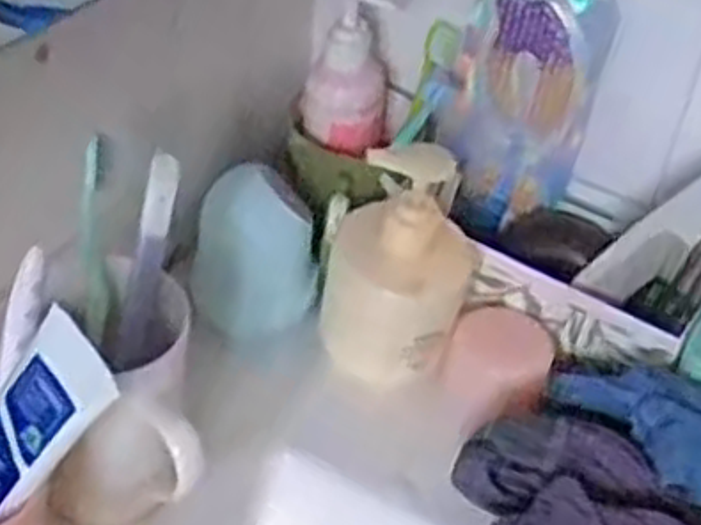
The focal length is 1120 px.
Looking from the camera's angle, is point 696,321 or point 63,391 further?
point 696,321

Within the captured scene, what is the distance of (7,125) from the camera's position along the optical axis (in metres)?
0.62

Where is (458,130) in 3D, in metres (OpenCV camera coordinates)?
(0.064, -0.078, 0.669)

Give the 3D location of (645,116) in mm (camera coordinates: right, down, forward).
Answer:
(204, -102, 790)

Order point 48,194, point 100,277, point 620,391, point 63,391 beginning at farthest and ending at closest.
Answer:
1. point 48,194
2. point 620,391
3. point 100,277
4. point 63,391

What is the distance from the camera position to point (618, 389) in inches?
22.79

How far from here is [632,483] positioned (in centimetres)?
54.0

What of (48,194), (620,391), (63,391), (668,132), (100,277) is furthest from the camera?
(668,132)

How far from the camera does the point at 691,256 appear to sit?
23.44 inches

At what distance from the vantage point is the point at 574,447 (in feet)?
1.80

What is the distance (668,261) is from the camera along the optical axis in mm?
602

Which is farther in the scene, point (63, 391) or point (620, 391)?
point (620, 391)

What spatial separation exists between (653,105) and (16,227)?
0.43m

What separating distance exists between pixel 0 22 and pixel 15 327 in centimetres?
36.6

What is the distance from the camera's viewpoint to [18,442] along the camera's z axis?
0.43 metres

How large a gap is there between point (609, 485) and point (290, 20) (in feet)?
1.18

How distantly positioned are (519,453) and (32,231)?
306 millimetres

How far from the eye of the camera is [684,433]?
1.789ft

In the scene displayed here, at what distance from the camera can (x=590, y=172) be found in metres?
0.84

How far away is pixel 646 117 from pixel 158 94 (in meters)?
0.36

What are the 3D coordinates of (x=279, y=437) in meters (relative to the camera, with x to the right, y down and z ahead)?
(-0.040, 0.097, 0.625)

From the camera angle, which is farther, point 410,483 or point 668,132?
point 668,132

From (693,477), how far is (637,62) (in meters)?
0.32
